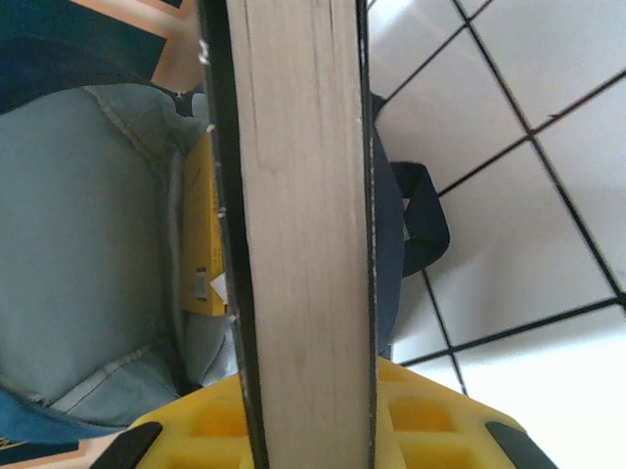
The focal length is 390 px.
1. Depth of the black book @ (x=299, y=196) from the viewer?
A: 2.5 cm
B: 1.2 cm
C: 5.2 cm
C
2. Report the depth value at the surface at (x=479, y=191).
A: 14.4 cm
B: 24.6 cm
B
3. Give me the range from the camera to the surface at (x=507, y=101).
A: 23.7 cm
B: 39.6 cm
A
4. What's the as-the-crow-flies distance from the surface at (x=542, y=198) to the black book @ (x=299, y=196)?
A: 21.0 cm
B: 38.7 cm
A
5. Say the depth of the surface at (x=453, y=447).
A: 1.4 cm
B: 2.8 cm
C: 0.7 cm
D: 5.7 cm
D
6. So is the surface at (x=542, y=198) further from the camera than 50 cm, would you say?
A: Yes
B: No
B
7. At what distance from the camera does the surface at (x=509, y=309) appear?
A: 22.4 cm
B: 15.2 cm
A
8. How far does the surface at (x=566, y=149) lie from the point of view of this shot?
A: 31.4 cm
B: 20.8 cm
B
